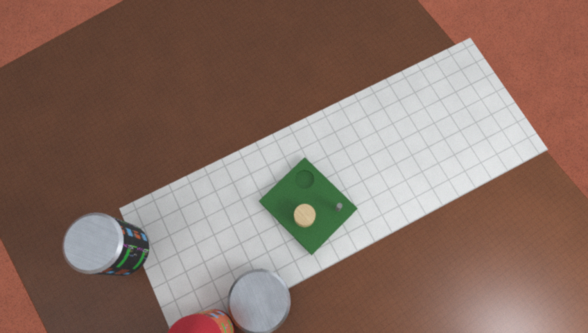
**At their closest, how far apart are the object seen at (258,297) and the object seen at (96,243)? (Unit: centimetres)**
13

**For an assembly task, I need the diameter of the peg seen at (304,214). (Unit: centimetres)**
3

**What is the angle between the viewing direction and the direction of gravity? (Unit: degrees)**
15

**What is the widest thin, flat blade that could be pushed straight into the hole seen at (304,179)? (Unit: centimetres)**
3

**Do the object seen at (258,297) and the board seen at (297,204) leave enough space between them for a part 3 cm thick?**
Yep

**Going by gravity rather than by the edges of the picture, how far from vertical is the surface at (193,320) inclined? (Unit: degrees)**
25

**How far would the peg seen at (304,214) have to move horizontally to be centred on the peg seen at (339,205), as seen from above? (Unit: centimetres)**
5

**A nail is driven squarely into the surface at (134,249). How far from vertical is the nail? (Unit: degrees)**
90

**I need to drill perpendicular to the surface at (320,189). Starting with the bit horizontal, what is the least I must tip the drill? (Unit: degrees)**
90

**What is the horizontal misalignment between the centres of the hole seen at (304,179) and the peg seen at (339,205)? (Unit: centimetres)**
7

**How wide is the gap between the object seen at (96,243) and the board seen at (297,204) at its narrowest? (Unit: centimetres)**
17

